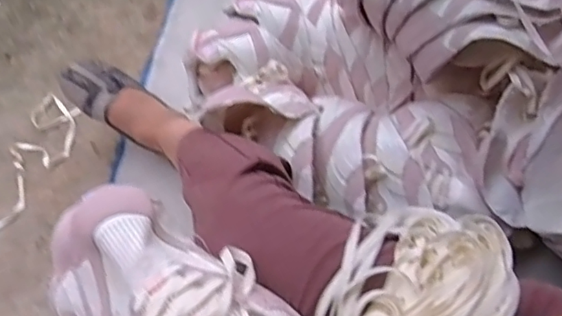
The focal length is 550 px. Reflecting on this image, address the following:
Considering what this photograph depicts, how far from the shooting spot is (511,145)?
2.191 ft

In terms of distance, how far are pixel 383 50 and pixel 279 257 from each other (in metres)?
0.43

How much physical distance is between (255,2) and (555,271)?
1.813 feet

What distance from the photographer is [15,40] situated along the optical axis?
1.04 metres

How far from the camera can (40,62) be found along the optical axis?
101.4 cm

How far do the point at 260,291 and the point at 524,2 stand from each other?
0.49 metres

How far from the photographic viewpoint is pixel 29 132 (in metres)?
0.95

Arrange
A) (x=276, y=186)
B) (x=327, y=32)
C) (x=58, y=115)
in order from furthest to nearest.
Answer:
1. (x=58, y=115)
2. (x=327, y=32)
3. (x=276, y=186)

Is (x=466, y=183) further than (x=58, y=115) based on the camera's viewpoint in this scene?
No

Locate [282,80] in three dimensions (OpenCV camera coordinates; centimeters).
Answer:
(0.3, -10.8, 77.0)

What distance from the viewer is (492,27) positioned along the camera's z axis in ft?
2.15

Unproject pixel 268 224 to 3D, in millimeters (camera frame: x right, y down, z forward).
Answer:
(-10, 57, 463)

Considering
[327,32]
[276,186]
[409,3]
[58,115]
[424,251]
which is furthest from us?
[58,115]

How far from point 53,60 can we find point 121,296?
716 mm

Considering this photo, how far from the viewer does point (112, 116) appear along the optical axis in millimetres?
827

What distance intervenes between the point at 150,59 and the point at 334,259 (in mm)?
670

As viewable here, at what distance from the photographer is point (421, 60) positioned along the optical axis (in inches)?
27.17

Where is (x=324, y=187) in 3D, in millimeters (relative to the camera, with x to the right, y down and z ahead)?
(59, 39, 726)

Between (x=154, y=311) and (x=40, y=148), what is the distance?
63.0cm

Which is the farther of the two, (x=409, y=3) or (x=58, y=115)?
(x=58, y=115)

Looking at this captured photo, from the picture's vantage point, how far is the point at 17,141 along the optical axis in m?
0.94

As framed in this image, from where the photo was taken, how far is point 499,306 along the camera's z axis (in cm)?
41.1

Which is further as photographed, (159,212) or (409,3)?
(409,3)
